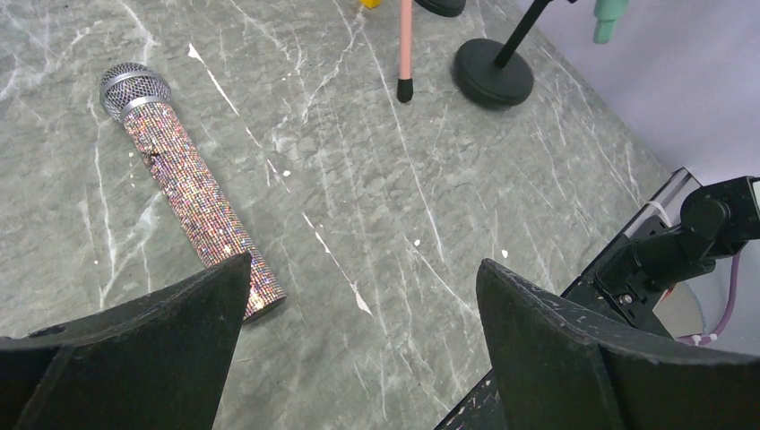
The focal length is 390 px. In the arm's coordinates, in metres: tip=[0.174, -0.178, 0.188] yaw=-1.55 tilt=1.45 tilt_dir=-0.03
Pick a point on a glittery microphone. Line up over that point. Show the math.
Glittery microphone: pixel (135, 91)
Spot straight below the gripper: (281, 354)
Gap right in the picture ~ -0.144 m
Gap up in the picture ~ 0.173 m
Picture right, in the arm's axes = (cos(yaw), sin(yaw)) = (cos(-1.55), sin(-1.55)) = (0.021, -1.000)
Picture up, in the arm's axes = (-sin(yaw), cos(yaw)) = (1.000, 0.021)
Move = gap right * picture right + gap up * picture up = -0.144 * (0.021, -1.000) + 0.173 * (1.000, 0.021) = (0.170, 0.148) m
New position = tip + move = (0.174, -0.178) + (0.170, 0.148) = (0.344, -0.030) m
Distance to move = sqrt(0.170**2 + 0.148**2) = 0.225 m
Lined up before the move (within 0.02 m)? 0.225 >= 0.02, so no
